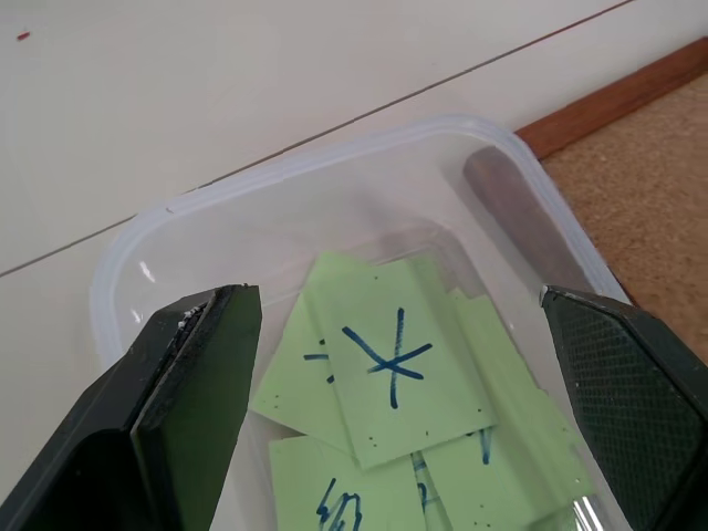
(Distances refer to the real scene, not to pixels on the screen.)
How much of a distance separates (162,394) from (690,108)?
0.260m

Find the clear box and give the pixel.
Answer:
(278, 199)

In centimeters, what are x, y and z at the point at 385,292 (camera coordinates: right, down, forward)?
(1.3, 1.0, 17.5)

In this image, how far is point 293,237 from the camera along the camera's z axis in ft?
0.612

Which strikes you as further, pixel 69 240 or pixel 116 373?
pixel 69 240

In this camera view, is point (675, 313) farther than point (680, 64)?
No

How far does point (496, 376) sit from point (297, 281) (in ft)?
0.281

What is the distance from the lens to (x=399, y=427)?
15.5 cm

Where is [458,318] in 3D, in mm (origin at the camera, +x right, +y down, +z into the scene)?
(41, 19, 169)

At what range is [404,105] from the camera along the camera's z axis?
0.704ft

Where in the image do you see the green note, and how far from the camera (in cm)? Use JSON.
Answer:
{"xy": [393, 371], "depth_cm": 16.2}

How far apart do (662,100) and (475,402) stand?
0.585 feet

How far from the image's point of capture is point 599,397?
7.9cm

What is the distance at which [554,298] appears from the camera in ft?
0.318

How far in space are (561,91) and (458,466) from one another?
0.185 m

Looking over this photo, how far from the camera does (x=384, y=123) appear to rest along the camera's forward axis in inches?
8.29

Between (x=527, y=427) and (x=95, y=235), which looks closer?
(x=527, y=427)

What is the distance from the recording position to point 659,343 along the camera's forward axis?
0.225ft

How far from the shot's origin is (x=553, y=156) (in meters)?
0.197
